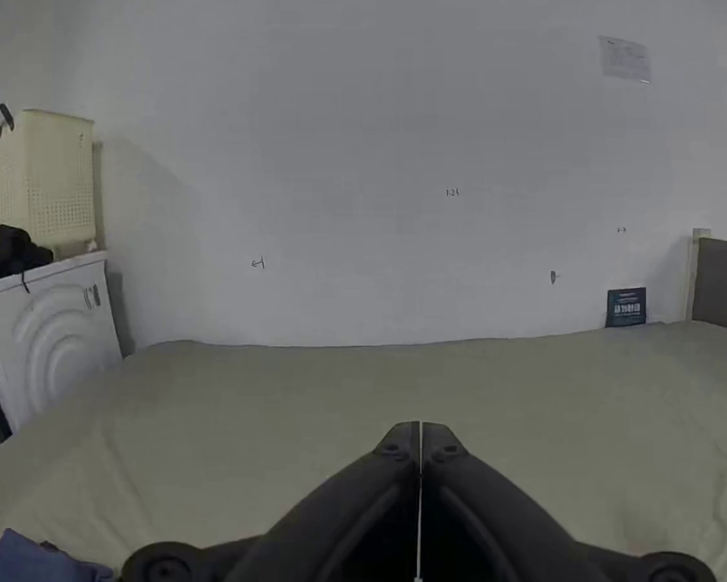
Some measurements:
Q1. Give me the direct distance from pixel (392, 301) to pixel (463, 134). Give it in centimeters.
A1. Estimated: 57.6 centimeters.

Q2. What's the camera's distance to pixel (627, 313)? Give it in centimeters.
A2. I'd say 108.1 centimeters.

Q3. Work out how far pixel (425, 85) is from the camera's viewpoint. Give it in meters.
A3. It's roughly 1.011 meters from the lens.

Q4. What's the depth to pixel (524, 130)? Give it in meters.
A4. I'd estimate 1.001 meters.

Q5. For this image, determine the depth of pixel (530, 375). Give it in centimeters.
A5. I'd estimate 82.0 centimeters.

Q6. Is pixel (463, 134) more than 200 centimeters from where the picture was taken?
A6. no

